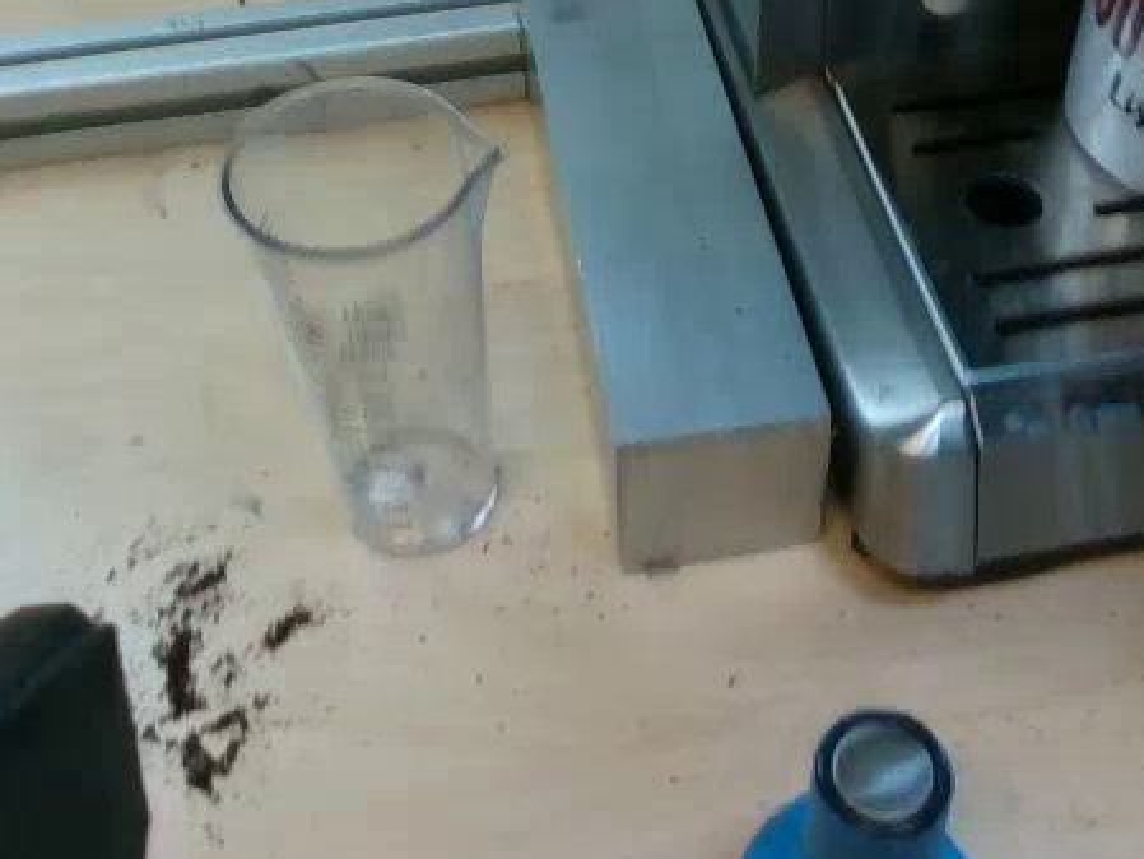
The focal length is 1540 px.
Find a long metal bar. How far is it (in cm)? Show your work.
Location: (650, 194)
Opposite edges: (548, 143), (730, 108)
Size in pixels = sqrt((730 - 548)**2 + (143 - 108)**2) = 185 px
True size ~ 5.1 cm
Depth = focal length * true size / size in pixels = 1540 * 5.1 / 185 = 42.5 cm
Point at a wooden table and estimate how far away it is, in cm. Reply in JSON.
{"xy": [26, 449], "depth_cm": 41.4}
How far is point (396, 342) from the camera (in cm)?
33.1
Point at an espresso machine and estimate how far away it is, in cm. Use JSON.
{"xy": [918, 424], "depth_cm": 34.7}
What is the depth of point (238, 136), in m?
0.326
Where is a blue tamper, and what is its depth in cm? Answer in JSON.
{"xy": [862, 847], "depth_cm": 26.6}
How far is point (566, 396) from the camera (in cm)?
42.2
